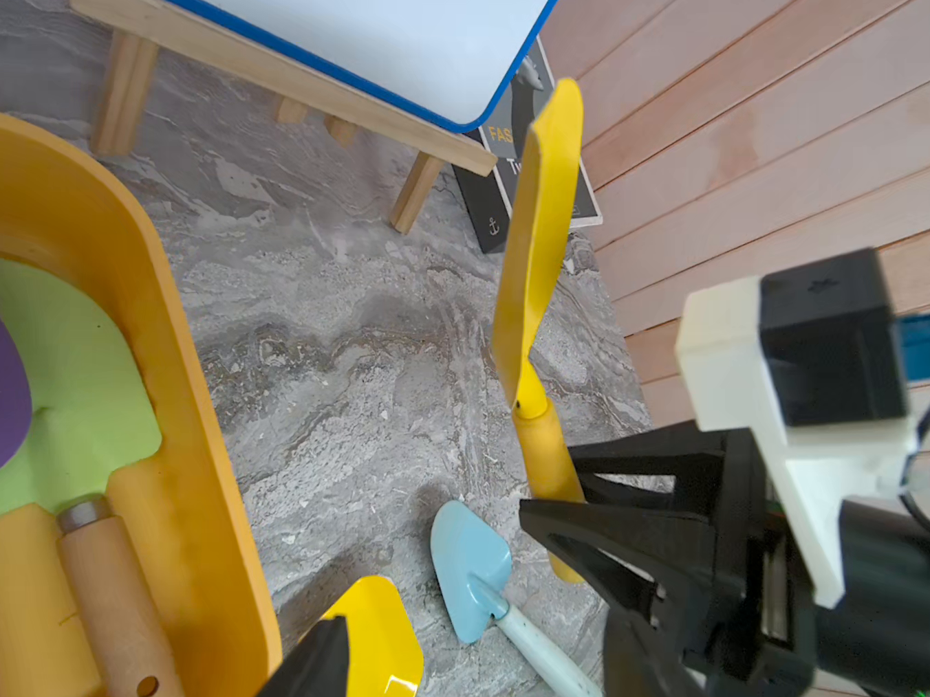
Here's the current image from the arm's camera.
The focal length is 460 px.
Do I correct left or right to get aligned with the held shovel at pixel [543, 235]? Right.
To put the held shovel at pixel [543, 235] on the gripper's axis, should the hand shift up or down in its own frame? Up.
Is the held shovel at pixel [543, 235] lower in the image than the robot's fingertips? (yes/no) No.
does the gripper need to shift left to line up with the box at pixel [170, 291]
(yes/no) Yes.
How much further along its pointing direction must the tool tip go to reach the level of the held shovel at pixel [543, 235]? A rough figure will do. 3 inches.
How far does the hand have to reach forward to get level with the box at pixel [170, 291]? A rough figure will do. 4 inches.
